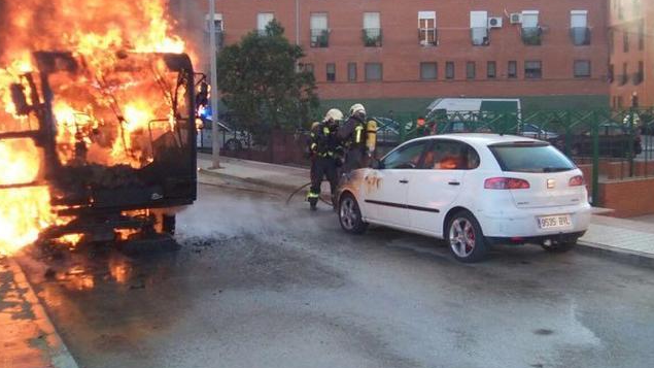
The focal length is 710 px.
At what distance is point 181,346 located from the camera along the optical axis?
16.5ft

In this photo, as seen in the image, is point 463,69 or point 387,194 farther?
point 463,69

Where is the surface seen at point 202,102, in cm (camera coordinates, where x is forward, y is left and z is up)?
(846, 148, 97)

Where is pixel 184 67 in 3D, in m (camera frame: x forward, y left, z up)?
(8.31, 1.66, 1.36)

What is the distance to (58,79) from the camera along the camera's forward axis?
25.7 feet

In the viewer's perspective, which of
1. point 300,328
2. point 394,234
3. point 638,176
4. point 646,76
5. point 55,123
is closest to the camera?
point 300,328

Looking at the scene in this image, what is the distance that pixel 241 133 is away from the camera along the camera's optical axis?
75.9 feet

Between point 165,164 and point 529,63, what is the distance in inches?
1328

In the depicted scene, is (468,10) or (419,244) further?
(468,10)

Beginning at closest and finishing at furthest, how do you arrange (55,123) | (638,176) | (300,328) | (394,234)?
(300,328)
(55,123)
(394,234)
(638,176)

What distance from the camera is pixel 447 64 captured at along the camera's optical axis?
38649 mm

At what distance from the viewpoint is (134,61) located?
815cm

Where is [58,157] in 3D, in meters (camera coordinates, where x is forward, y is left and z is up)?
(7.83, 2.92, 0.30)

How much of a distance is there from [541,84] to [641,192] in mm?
28287

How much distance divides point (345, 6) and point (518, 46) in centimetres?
984

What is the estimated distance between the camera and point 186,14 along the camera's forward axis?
999 cm

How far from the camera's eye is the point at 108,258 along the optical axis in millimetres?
8141

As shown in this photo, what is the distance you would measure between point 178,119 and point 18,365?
4.34m

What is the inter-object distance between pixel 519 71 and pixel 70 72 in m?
34.1

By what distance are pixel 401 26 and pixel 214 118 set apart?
2104 cm

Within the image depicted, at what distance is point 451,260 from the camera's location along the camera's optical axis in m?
7.74

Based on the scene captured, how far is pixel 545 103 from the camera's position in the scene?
127 ft

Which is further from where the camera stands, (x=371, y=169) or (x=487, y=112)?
(x=487, y=112)
